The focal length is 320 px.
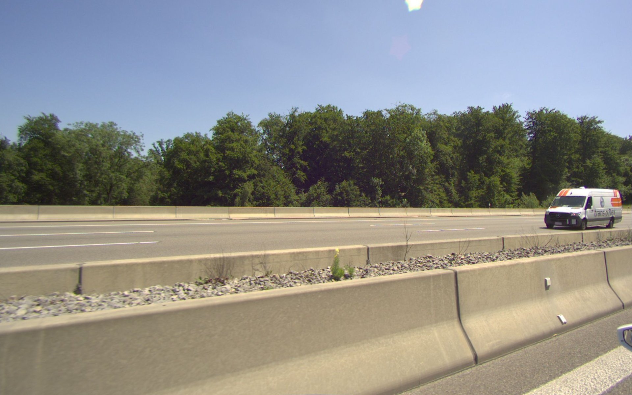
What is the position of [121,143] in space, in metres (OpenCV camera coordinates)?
(-42.38, -11.61, 69.67)

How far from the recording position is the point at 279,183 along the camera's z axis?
198ft

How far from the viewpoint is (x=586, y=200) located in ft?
70.8

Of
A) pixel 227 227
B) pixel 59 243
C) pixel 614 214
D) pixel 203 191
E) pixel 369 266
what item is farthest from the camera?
pixel 203 191

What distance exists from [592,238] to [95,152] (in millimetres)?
79793

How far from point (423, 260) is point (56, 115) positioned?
83.6 meters

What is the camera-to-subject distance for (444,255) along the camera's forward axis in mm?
5309

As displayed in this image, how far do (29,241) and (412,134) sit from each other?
67.3 m

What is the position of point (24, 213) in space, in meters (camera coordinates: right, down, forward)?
(-16.02, 0.69, 17.66)

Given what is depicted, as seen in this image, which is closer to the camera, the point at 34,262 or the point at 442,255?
the point at 442,255

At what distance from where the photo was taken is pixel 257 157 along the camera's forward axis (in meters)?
62.1

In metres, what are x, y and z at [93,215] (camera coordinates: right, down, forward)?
(-13.28, 0.91, 19.12)

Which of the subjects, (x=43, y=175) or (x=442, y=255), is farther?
(x=43, y=175)

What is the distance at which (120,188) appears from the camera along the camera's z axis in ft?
233

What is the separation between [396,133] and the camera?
66.6 metres

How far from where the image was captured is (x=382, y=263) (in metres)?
4.64

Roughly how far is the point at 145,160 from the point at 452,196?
72.8 m

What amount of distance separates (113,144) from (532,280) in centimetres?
8548

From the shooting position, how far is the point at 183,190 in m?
58.7

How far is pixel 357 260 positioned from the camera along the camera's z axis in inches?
188

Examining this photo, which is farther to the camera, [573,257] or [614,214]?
[614,214]

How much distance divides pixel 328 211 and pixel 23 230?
1942cm

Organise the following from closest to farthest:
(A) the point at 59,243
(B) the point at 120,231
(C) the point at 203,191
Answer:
(A) the point at 59,243 < (B) the point at 120,231 < (C) the point at 203,191
